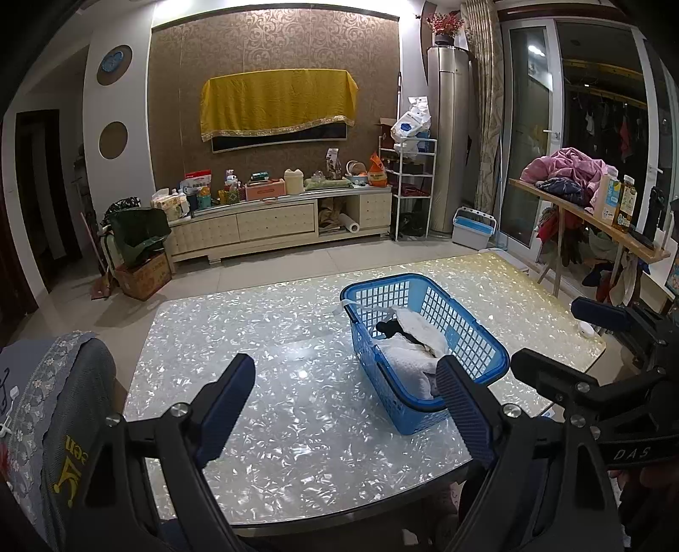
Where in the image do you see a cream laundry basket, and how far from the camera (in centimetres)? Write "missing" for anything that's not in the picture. missing
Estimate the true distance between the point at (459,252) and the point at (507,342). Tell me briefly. roughly 156.0 cm
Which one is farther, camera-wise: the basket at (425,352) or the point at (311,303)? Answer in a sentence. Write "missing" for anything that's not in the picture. The point at (311,303) sits farther back.
